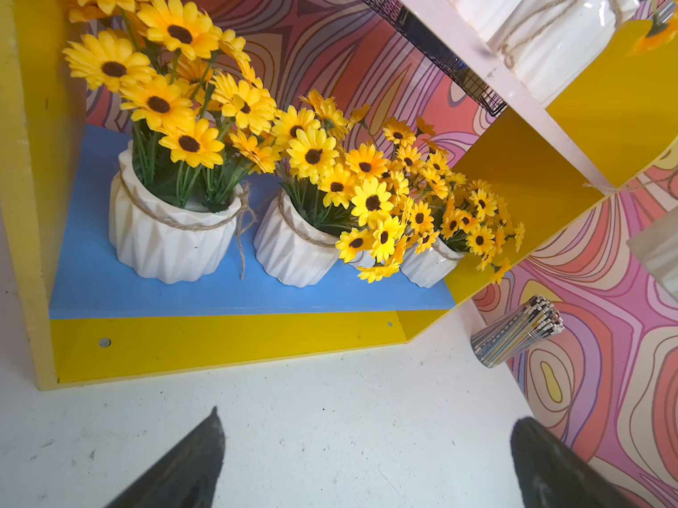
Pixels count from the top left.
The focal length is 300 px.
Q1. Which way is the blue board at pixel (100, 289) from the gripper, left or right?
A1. left

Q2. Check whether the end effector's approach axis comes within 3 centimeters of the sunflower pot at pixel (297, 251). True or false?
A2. false

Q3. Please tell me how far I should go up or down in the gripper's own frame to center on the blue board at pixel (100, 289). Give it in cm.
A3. down: 3.0 centimeters

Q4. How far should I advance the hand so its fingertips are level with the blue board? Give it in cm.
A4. 13.1 centimeters

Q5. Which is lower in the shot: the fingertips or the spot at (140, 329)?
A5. the fingertips

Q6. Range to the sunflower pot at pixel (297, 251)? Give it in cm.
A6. 29.4 centimeters

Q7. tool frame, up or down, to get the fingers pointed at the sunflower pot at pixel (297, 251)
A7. down

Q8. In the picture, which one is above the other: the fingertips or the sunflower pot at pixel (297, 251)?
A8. the sunflower pot at pixel (297, 251)

